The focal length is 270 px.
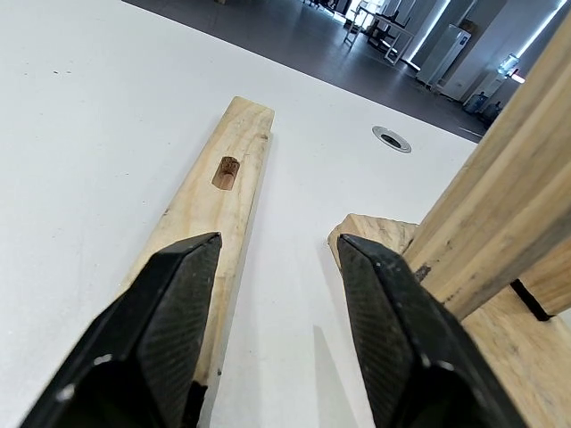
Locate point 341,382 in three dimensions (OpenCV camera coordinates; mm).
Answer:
(23, 67, 117)

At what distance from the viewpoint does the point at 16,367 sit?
81 millimetres

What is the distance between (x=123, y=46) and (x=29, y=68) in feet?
0.300

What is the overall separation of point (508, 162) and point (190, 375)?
12.1 cm

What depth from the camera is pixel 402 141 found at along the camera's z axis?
0.362 metres

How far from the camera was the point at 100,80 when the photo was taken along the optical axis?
7.85 inches

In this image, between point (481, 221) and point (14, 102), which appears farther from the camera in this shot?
point (14, 102)

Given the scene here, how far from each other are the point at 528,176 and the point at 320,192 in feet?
0.436

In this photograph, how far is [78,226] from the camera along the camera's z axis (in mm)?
122

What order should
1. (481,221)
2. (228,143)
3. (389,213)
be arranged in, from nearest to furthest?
(481,221) → (228,143) → (389,213)

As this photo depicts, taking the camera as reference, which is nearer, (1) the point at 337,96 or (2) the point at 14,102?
(2) the point at 14,102

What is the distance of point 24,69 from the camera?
6.93 inches

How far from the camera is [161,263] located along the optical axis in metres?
0.069

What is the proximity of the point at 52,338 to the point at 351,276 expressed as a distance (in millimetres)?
102

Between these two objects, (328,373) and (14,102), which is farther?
(14,102)

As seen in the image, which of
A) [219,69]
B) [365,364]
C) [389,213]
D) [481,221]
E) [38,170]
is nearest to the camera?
[365,364]

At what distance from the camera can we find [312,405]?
10.7cm

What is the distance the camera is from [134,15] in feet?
1.000

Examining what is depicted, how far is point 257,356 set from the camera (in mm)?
112

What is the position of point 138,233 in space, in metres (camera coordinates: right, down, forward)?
(-0.071, 0.002, 0.130)

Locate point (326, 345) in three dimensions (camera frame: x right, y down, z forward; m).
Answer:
(0.018, 0.055, 0.126)

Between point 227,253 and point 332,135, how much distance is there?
220mm

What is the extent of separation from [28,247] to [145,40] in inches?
10.23
